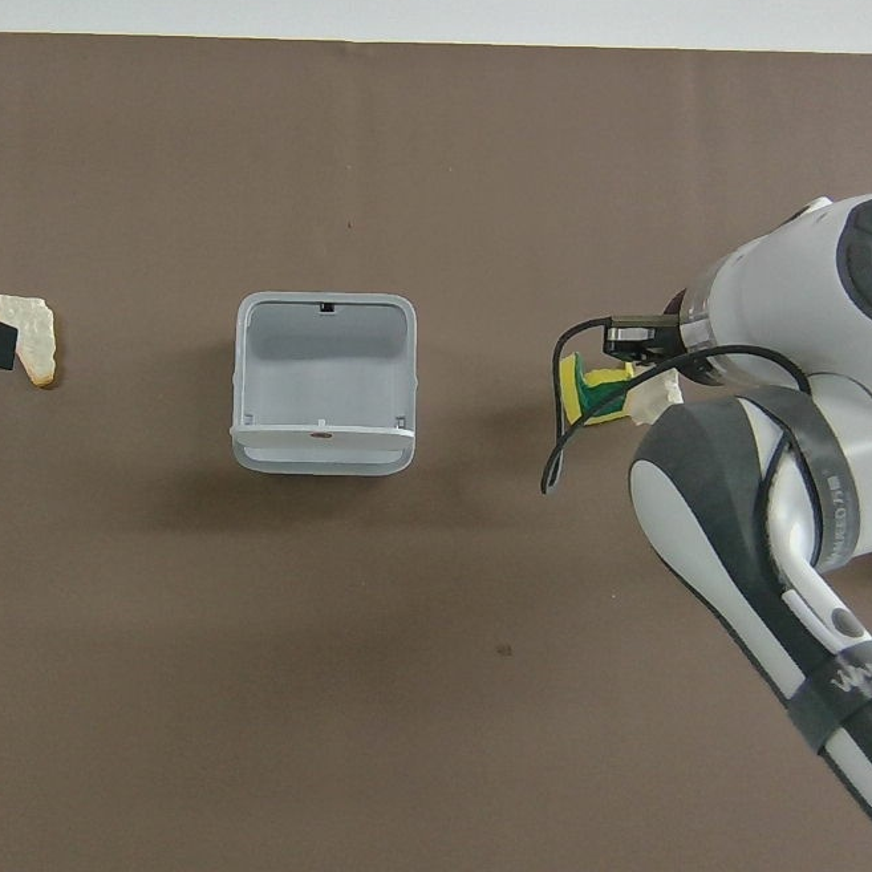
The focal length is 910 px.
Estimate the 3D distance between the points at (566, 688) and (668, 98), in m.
0.592
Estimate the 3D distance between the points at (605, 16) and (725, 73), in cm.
13.5
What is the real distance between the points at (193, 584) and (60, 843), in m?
0.255
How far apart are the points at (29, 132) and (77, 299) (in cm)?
18.3
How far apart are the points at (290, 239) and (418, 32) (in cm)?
25.8
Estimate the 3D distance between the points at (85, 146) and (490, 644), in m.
0.628
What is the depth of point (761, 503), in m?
0.443
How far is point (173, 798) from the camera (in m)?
0.825
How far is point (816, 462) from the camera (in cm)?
44.5
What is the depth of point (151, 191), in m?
0.904
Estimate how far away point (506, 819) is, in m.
0.826
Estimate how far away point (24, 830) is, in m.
0.820
